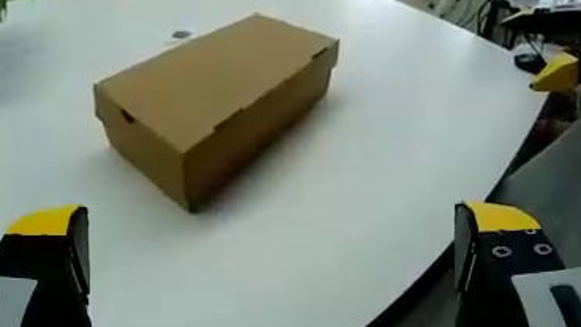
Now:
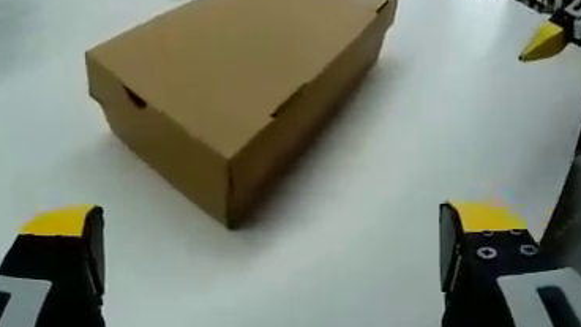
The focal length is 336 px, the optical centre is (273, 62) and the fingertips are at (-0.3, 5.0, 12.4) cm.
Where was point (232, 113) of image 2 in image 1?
[191, 124]
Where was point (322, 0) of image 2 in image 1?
[273, 49]
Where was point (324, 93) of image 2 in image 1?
[269, 116]
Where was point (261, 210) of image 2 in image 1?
[218, 200]
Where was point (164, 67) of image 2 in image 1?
[149, 96]
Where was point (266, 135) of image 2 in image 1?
[212, 141]
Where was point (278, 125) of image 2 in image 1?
[223, 135]
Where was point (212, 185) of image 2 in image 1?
[174, 176]
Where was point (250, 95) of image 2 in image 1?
[204, 115]
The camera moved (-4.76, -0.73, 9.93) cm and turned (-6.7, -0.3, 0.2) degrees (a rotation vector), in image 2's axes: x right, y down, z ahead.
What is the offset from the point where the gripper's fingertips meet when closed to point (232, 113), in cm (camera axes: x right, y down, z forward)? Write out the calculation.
Match in image 1: (191, 124)
Lens distortion: too large to triangulate
Depth by eye ≈ 19.4 cm
Right of the camera = (x - centre x) * depth / focal length = (232 - 273) * 19.4 / 336 = -2.4 cm
Down from the camera = (y - centre y) * depth / focal length = (113 - 62) * 19.4 / 336 = 2.9 cm
Offset = (right, down, depth) - fingertips = (-2.4, 2.9, 19.4) - (-0.3, 5.0, 12.4) = (-2.1, -2.1, 7.0) cm
Is that point where the fingertips would close? no
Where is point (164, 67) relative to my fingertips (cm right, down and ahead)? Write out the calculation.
Match in image 1: (149, 96)
Lens distortion: too large to triangulate
Depth by eye ≈ 22.5 cm
Right of the camera ≈ -7.6 cm
Down from the camera ≈ 0.3 cm
Offset = (right, down, depth) - fingertips = (-7.6, 0.3, 22.5) - (-0.3, 5.0, 12.4) = (-7.3, -4.7, 10.1) cm
Is that point where the fingertips would close? no
